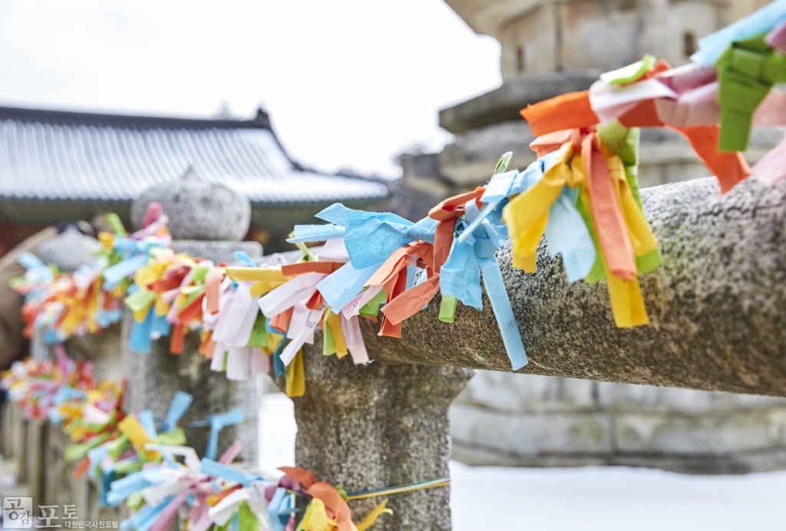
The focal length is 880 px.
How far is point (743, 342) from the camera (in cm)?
74.6
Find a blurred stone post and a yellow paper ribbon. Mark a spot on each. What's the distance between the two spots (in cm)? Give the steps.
Blurred stone post: at (189, 369), depth: about 159.8 cm
Yellow paper ribbon: at (536, 208), depth: about 77.2 cm
Difference across the image: about 55.2 cm
Depth difference = 159.8 - 77.2 = 82.6 cm
Distance = sqrt(difference across the image^2 + depth difference^2) = sqrt(55.2^2 + 82.6^2) = 99.3 cm
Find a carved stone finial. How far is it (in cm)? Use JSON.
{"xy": [197, 208], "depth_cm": 160.0}
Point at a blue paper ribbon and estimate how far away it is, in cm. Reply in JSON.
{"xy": [469, 276], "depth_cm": 82.2}
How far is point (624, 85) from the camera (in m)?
0.754
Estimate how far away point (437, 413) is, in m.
1.184
